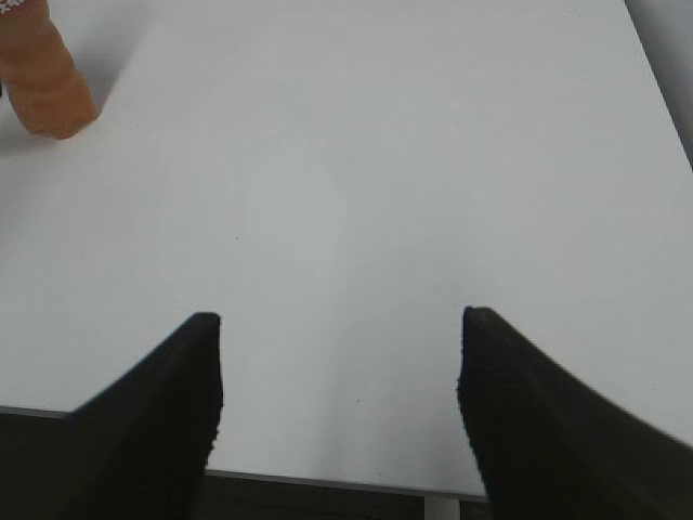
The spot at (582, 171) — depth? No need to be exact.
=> The depth is 45 centimeters.
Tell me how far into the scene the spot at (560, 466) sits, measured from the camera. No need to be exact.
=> Close to 7 centimeters.
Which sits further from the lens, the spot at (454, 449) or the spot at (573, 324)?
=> The spot at (573, 324) is farther.
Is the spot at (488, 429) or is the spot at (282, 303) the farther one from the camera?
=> That's the spot at (282, 303).
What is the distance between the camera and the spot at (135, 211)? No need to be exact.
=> It's roughly 42 centimeters from the lens.
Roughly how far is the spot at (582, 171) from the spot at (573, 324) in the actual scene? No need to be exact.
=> I'd say 15 centimeters.
